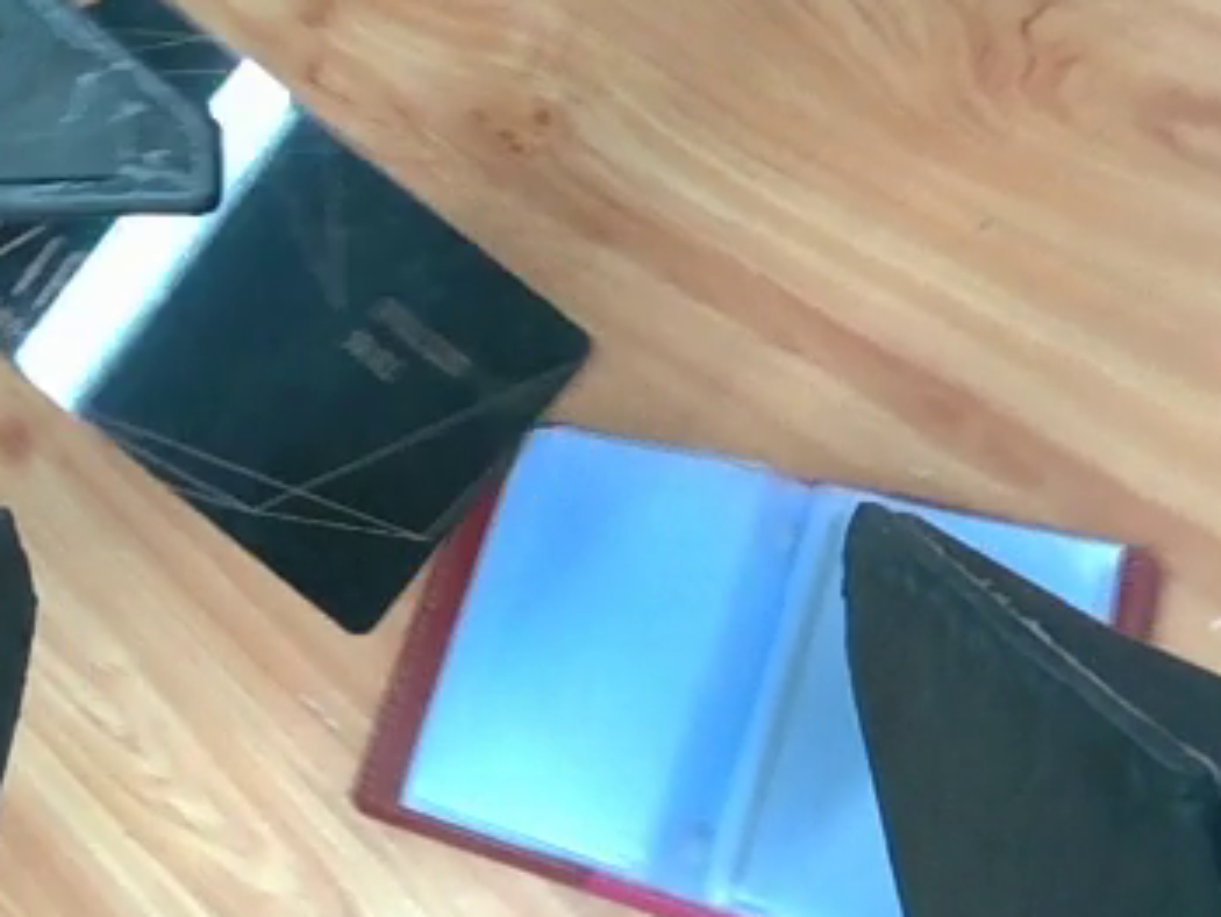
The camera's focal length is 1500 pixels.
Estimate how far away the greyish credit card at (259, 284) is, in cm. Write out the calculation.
Real size ≈ 5.1 cm
Opposite edges: (130, 447), (360, 158)
Size in the image = sqrt((360 - 130)^2 + (447 - 158)^2) = 369 px
Distance = focal length * real size / size in the image = 1500 * 5.1 / 369 = 20.7 cm
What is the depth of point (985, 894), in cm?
10.8
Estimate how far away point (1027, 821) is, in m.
0.100
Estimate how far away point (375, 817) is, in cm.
35.1
